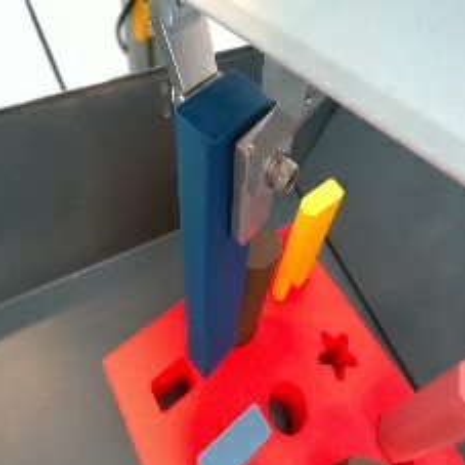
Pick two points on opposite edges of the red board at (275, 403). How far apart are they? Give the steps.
Actual size ≈ 23.7 cm
Endpoints: (140, 457), (388, 359)
Size in the image = √((388 − 140)² + (457 − 359)²) = 267 px
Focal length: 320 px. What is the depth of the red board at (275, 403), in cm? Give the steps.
Depth = focal length × actual size ÷ size in the image = 320 × 23.7 ÷ 267 = 28.4 cm
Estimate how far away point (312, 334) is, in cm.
31.2
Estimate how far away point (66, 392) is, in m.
0.32
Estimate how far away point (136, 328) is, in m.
0.35
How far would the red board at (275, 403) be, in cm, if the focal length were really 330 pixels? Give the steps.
Depth = focal length × actual size ÷ size in the image = 330 × 23.7 ÷ 267 = 29.3 cm
